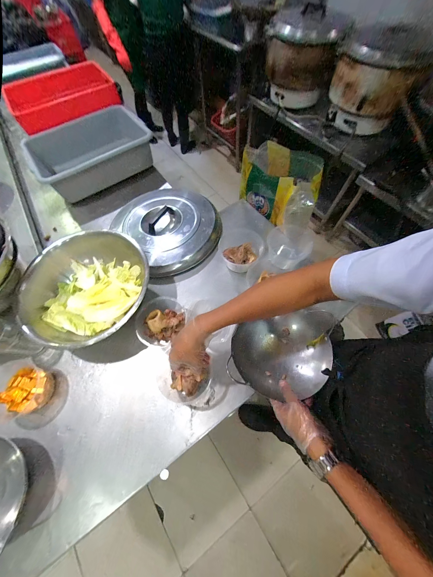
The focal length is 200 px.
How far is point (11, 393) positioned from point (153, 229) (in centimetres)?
62.5

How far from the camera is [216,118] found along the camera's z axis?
5.677 ft

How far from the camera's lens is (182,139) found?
7.335 ft

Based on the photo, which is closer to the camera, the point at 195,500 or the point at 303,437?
the point at 303,437

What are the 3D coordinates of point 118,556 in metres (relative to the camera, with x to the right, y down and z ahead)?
(-0.487, 1.326, 1.012)

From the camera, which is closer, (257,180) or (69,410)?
(69,410)

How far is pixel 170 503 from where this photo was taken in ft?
3.548

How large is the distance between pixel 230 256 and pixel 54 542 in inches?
31.95

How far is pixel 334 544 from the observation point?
993 millimetres

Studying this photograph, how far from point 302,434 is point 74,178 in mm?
1145

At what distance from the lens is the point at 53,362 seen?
24.24 inches

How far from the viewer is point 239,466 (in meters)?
1.137

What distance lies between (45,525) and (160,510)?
88.2 cm

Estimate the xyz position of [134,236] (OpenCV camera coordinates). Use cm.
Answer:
(-29.8, -18.8, 74.5)

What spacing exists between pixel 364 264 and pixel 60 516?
81.6cm

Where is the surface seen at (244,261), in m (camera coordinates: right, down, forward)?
(0.094, -0.089, 0.685)

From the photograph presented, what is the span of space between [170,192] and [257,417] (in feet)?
4.171

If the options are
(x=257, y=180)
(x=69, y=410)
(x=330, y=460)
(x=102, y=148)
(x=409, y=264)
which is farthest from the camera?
(x=102, y=148)

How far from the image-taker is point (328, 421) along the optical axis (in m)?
0.409

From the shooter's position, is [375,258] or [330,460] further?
[330,460]

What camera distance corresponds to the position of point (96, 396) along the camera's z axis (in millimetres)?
579

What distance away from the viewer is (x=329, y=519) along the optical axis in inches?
40.66

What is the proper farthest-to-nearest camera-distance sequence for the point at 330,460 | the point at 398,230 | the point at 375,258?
1. the point at 398,230
2. the point at 330,460
3. the point at 375,258
